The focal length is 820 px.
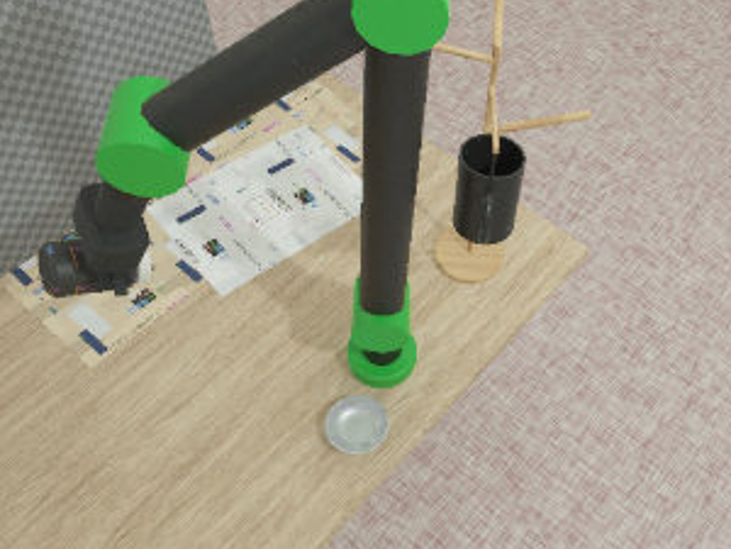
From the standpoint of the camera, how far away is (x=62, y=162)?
1686mm

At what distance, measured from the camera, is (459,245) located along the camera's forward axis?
1299 millimetres

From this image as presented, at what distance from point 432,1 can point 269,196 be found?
2.544ft

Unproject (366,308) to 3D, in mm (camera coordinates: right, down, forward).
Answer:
(3, 43, 1047)

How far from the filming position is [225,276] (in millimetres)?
1290

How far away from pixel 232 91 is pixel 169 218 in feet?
2.149

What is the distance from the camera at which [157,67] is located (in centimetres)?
171.7

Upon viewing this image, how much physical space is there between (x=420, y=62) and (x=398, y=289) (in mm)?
359

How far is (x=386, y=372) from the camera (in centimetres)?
115.6

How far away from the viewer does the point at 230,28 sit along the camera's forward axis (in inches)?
101.56

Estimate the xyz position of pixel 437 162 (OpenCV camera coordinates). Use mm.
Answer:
(124, -192, 1413)

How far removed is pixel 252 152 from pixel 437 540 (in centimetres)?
87.7

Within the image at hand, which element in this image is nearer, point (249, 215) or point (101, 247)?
point (101, 247)

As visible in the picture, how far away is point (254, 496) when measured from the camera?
110.3 cm

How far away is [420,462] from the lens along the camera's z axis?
1.806 metres

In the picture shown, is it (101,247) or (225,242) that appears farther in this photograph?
(225,242)

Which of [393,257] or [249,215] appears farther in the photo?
[249,215]
